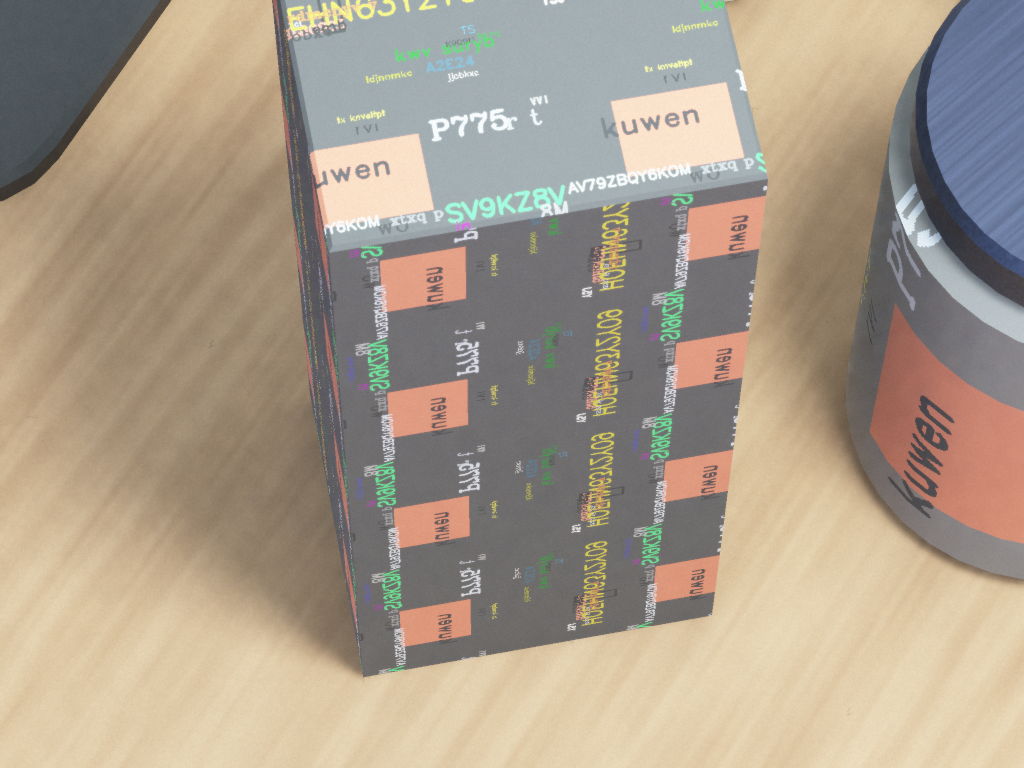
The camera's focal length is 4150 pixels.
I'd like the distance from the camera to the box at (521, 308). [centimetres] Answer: 73.0 centimeters.
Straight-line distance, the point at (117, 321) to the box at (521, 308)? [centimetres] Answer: 20.4 centimeters.
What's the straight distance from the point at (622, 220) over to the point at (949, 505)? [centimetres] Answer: 18.1 centimeters.
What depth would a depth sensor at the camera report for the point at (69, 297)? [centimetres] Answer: 91.7 centimeters.
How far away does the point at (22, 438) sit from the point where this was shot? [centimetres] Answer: 90.2 centimeters.
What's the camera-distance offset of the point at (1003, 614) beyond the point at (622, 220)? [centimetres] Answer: 17.9 centimeters.
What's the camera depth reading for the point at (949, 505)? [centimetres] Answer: 86.4 centimeters.
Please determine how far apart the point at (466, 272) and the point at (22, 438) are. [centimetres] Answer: 21.5 centimeters.
